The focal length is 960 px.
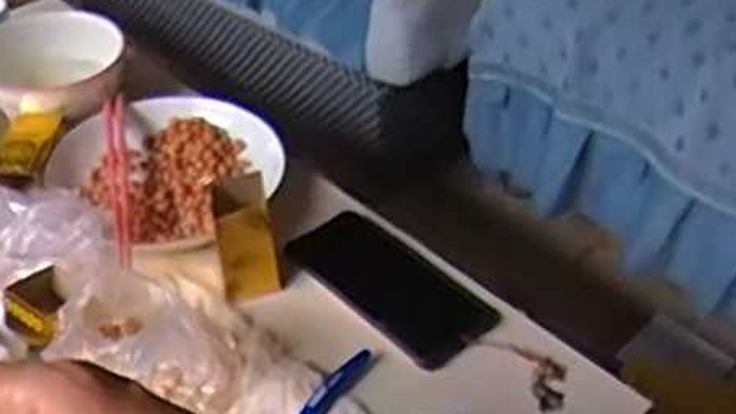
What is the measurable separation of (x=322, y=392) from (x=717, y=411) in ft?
2.639

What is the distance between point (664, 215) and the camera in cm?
134.2

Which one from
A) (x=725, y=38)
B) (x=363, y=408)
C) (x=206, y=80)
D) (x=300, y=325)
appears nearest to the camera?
(x=363, y=408)

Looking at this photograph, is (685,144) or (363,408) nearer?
(363,408)

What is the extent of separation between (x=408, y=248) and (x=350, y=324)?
95 mm

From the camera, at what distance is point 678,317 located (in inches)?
55.57

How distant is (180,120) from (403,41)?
18.75 inches

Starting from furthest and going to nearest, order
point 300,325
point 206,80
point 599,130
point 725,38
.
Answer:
point 206,80
point 599,130
point 725,38
point 300,325

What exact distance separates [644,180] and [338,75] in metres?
0.451

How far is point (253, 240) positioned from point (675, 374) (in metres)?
0.767

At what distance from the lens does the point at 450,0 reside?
132.1 cm

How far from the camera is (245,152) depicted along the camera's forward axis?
0.835 m

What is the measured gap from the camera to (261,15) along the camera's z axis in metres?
1.414

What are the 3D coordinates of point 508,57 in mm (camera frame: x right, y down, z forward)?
(198, -212, 1359)

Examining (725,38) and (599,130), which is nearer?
(725,38)

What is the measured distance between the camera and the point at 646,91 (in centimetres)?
124.7

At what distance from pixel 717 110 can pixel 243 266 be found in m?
0.739

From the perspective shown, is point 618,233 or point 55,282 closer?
point 55,282

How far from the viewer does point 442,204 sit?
1.694 meters

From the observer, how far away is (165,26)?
5.418 ft

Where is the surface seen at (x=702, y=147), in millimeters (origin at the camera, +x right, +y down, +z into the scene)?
(424, -76, 1240)

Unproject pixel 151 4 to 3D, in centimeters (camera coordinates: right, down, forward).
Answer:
(-38.0, -35.6, 164.9)

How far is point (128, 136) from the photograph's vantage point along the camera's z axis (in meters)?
0.845
